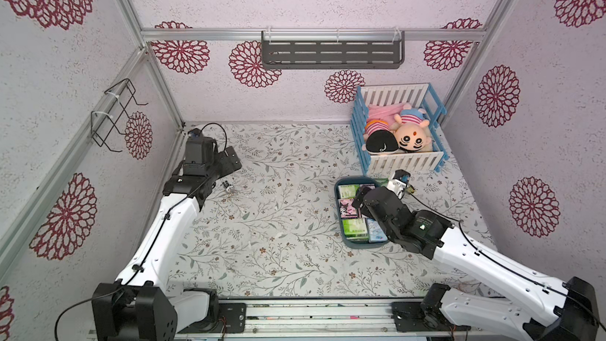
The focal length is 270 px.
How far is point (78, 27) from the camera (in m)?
0.70
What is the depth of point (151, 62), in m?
1.01
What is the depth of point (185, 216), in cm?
51.3
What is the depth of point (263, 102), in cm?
119.7
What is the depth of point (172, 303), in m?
0.53
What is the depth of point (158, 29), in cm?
94.7
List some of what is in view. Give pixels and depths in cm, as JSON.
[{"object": "pink plush doll", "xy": [379, 140], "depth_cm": 103.0}, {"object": "blue white toy crib", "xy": [367, 95], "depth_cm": 109.8}]
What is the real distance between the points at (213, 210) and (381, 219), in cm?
61.5
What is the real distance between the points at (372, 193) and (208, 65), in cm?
80.2
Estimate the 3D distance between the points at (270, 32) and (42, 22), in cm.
58.5
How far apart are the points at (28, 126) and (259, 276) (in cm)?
67.1
